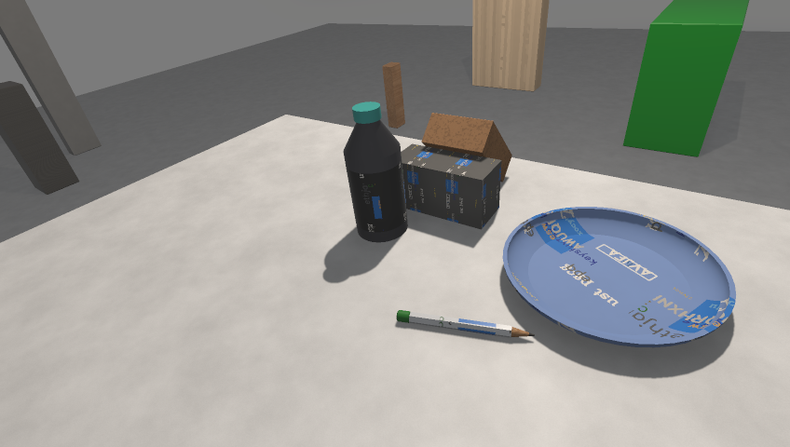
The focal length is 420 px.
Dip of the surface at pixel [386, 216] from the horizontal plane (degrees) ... 90 degrees
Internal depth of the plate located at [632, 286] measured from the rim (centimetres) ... 2.0 cm
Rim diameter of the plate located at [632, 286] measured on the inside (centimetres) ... 18.9 cm
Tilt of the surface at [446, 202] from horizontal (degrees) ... 90 degrees
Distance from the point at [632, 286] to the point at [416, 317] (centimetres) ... 20.9 cm
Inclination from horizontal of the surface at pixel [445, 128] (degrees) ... 43 degrees
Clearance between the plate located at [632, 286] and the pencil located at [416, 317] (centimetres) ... 1.7 cm
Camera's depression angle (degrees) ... 34 degrees
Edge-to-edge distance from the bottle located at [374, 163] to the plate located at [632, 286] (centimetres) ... 12.4 cm
